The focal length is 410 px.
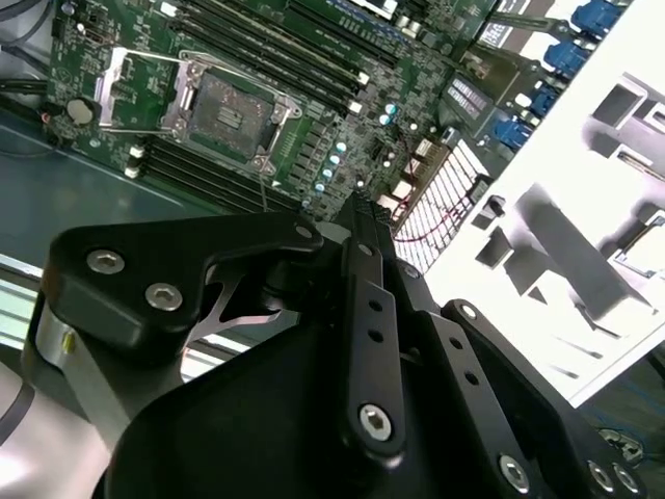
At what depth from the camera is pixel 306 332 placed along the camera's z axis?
8.6 cm

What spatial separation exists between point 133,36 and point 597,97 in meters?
0.312

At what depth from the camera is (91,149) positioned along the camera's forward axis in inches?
14.11

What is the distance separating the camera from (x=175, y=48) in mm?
313

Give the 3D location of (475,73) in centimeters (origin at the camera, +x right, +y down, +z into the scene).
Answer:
(9.0, -10.8, 25.4)

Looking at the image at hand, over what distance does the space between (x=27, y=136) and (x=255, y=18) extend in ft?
0.726

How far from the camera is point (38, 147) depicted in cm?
34.5

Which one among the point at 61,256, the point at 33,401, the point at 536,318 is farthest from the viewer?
the point at 536,318

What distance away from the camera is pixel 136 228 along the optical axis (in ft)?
0.279

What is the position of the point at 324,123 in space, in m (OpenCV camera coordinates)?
(-0.005, -0.102, 0.338)

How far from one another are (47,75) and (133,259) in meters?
0.356

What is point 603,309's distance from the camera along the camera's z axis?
27.6cm

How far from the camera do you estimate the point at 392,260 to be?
0.127m

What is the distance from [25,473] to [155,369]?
0.393 metres

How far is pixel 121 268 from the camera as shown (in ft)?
0.242

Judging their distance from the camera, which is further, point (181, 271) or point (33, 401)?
point (33, 401)

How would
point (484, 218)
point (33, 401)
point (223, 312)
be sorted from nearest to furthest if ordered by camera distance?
point (223, 312), point (484, 218), point (33, 401)

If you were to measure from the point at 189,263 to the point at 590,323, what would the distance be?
0.452 m

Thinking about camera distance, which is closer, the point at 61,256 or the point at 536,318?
the point at 61,256

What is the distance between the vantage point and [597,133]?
0.347 metres

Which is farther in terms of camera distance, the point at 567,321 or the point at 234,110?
the point at 567,321

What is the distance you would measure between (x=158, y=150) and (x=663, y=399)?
2.224 meters

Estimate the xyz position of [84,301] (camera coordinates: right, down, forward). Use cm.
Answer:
(-4.1, 0.9, 6.8)
